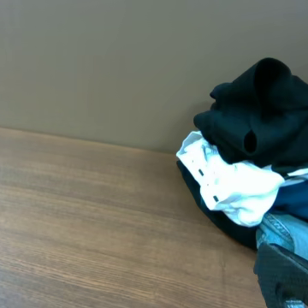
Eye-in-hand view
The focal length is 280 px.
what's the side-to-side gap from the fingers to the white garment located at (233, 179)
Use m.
0.139 right

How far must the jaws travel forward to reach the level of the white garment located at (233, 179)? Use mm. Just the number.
254

